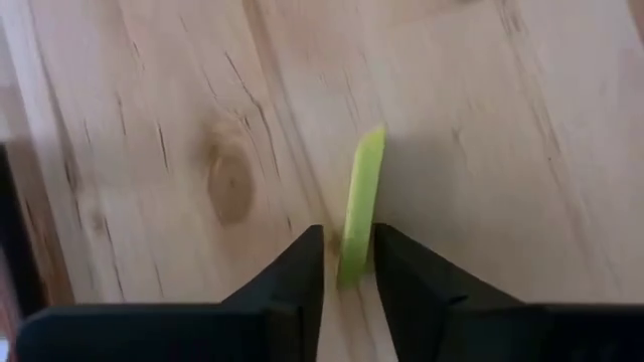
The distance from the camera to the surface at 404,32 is 4.5 in.
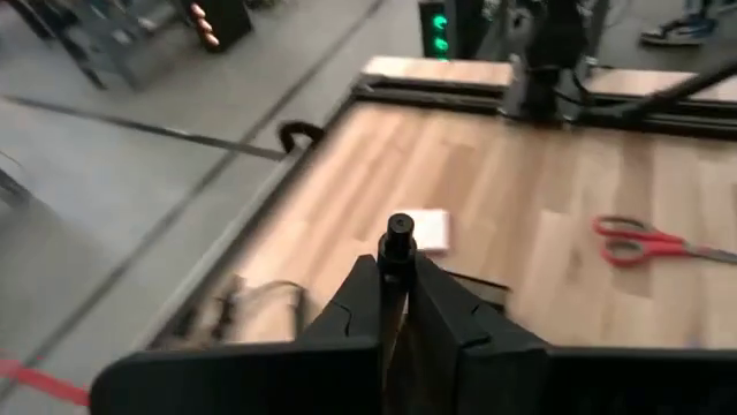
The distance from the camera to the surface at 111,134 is 111.1 in.
